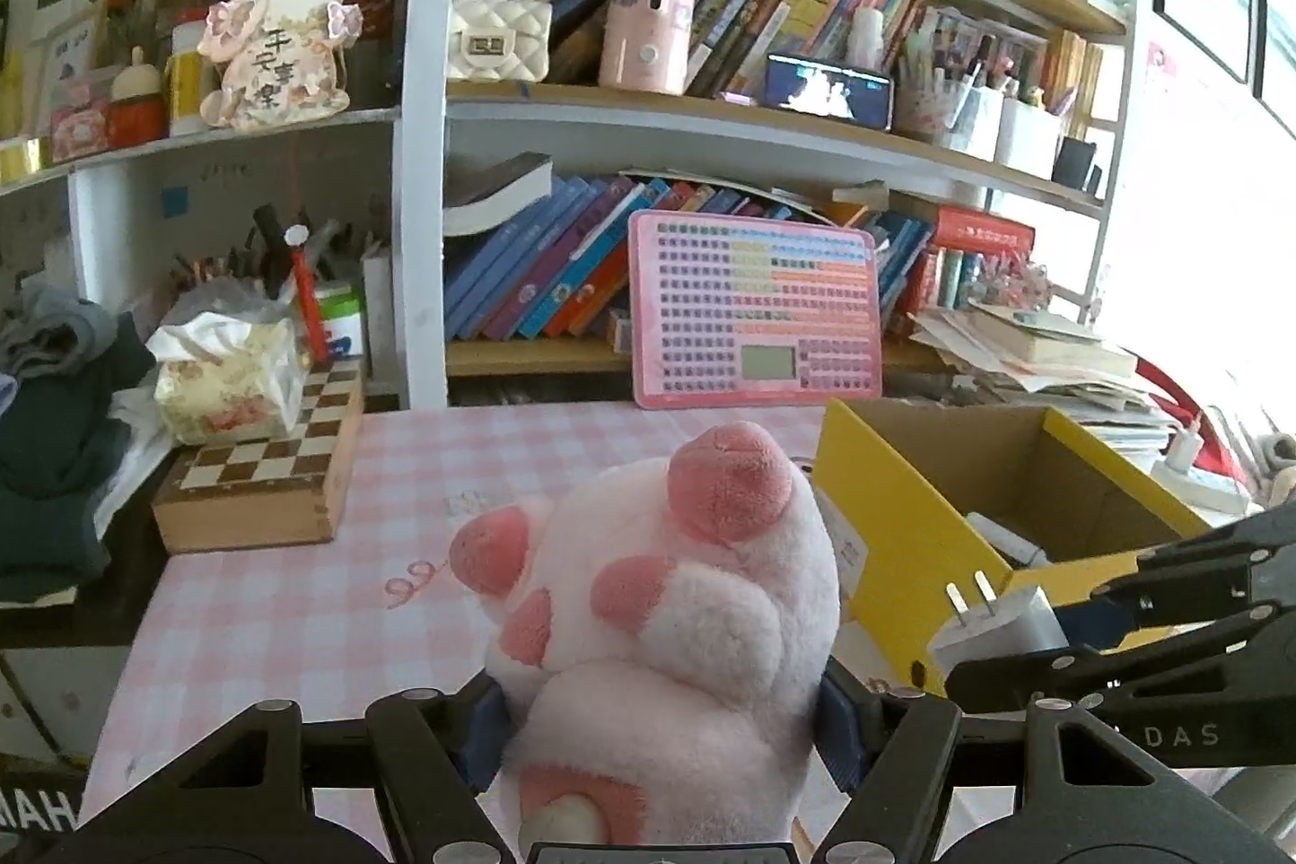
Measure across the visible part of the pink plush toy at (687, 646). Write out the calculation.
Actual size ≈ 6.2 cm
Endpoints: (503, 689), (838, 612)
Size in pixels = sqrt((838 - 503)^2 + (689 - 612)^2) = 344 px
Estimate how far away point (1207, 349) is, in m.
1.38
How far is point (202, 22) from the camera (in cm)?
41.7
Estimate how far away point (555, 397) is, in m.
0.75
